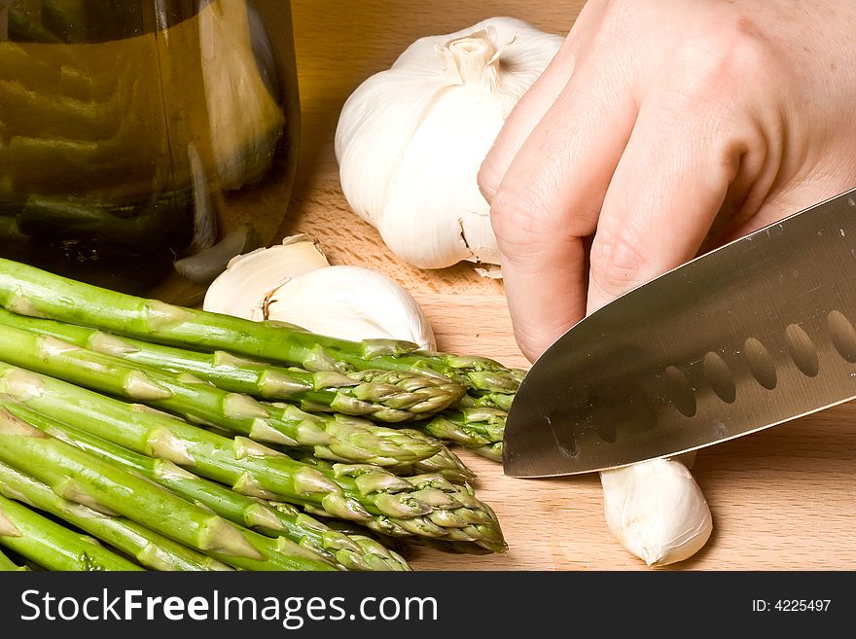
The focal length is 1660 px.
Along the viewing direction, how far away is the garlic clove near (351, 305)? 13.6 in
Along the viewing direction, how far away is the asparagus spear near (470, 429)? 12.8 in
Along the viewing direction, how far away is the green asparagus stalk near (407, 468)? 12.2 in
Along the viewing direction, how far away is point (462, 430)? 12.8 in
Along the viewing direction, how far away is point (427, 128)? 14.6 in
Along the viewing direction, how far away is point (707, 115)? 11.4 in
